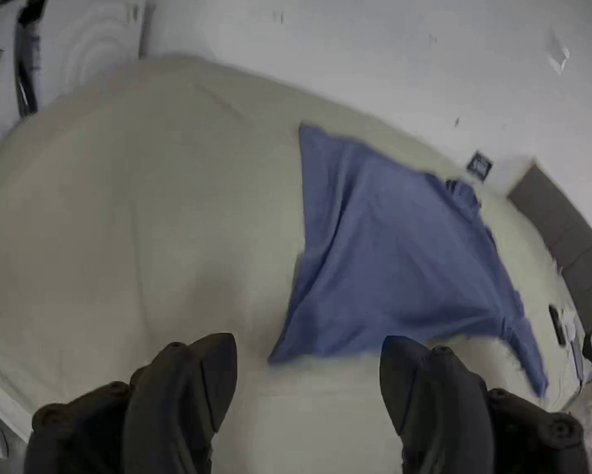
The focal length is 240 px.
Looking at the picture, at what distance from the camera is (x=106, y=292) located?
17.6 cm

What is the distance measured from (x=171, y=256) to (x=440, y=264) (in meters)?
0.40

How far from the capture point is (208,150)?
0.35 m

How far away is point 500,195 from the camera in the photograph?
1133 mm

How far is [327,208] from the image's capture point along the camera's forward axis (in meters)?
0.35

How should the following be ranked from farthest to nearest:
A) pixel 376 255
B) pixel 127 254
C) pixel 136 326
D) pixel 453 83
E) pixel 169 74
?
pixel 453 83
pixel 169 74
pixel 376 255
pixel 127 254
pixel 136 326

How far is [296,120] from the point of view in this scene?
55.6cm

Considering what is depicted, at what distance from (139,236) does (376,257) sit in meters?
0.30

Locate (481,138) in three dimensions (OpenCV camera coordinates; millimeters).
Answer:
(990, -540, 939)

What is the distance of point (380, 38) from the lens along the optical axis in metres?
0.72

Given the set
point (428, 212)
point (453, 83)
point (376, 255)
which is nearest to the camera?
point (376, 255)

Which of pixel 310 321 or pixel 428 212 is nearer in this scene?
pixel 310 321

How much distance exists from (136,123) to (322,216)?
1.272 ft

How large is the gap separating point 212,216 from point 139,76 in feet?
2.14

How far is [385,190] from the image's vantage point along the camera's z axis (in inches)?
17.08

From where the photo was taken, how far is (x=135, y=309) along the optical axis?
179 millimetres

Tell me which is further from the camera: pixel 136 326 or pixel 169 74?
pixel 169 74

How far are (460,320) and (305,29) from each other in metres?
1.12

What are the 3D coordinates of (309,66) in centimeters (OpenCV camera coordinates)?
(4.8, -74.4, 86.0)

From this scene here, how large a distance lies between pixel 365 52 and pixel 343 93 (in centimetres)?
21.6

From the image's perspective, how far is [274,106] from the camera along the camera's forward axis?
1.932 ft

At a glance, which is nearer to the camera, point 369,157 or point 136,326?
point 136,326

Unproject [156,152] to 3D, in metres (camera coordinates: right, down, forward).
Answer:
(-0.219, -0.131, 0.313)
